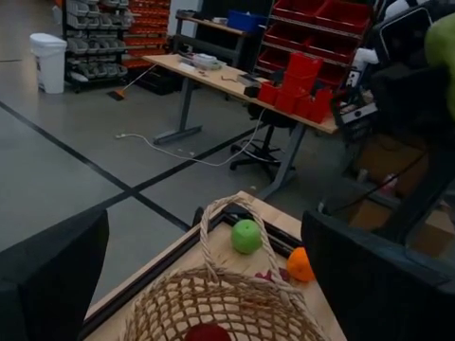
Suppose you drive the end effector forward by 40 cm. Would you still come up short of the basket at pixel [205, 294]? Answer yes or no. No.
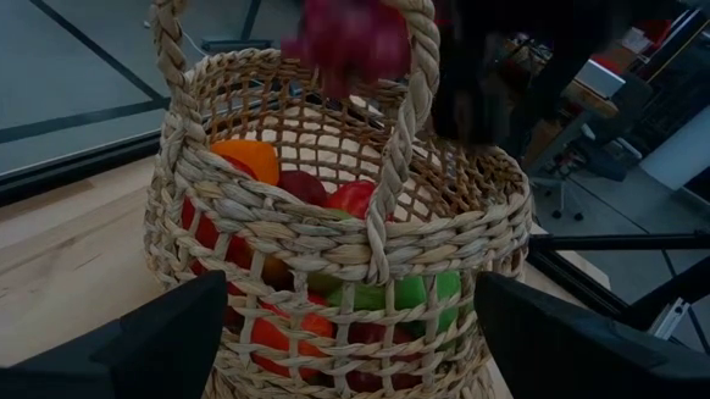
Suppose you drive the end effector forward by 10 cm. Would you still come up short of the basket at pixel [454, 195]? Answer yes or no. Yes.
